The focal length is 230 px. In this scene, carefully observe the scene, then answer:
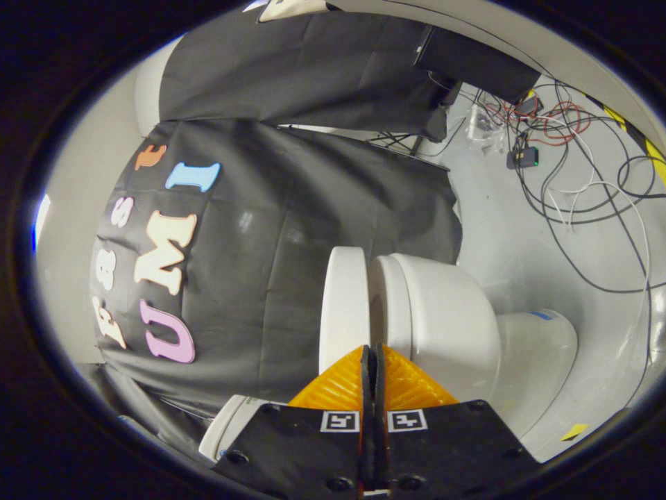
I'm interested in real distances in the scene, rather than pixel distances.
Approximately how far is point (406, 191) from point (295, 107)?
0.656 m

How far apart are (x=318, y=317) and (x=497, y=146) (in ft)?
2.754

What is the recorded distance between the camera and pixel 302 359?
695mm

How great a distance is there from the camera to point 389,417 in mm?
57

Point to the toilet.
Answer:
[440, 326]

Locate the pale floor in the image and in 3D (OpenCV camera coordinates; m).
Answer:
(524, 236), at (0.449, -0.044, 0.400)

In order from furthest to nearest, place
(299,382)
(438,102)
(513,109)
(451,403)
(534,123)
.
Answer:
(438,102)
(299,382)
(513,109)
(534,123)
(451,403)

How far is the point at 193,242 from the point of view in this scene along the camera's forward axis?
2.409 feet

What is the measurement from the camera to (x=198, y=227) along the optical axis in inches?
29.35

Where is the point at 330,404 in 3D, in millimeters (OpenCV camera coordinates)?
(-5, 74, 75)

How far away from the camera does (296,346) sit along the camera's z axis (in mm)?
703

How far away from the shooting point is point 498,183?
500 millimetres

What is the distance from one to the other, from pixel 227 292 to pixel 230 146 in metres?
0.674

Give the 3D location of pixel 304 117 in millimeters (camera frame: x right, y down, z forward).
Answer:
(-160, -684, 859)

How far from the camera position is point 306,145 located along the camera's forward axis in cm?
82.8

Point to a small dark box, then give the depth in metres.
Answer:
(522, 157), 0.359 metres

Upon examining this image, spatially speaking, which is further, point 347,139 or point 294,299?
point 347,139

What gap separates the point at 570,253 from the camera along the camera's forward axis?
251 millimetres

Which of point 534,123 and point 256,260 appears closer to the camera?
point 534,123

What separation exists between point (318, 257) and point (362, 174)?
403 mm

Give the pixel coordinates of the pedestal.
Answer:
(533, 354)
